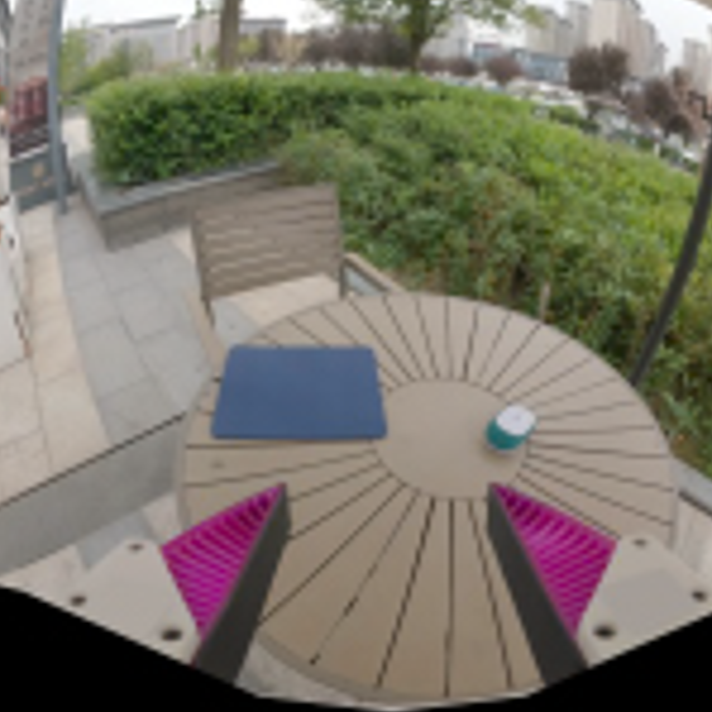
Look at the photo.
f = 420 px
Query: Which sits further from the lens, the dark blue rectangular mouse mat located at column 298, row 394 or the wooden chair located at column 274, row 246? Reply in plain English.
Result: The wooden chair is more distant.
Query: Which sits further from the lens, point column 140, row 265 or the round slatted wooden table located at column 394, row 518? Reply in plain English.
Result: Point column 140, row 265 is more distant.
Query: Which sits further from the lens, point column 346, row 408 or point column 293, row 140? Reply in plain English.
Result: Point column 293, row 140 is more distant.
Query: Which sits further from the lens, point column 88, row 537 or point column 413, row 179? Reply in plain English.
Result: Point column 413, row 179 is more distant.
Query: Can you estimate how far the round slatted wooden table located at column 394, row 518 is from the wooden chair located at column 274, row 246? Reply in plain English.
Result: The distance is about 938 mm.
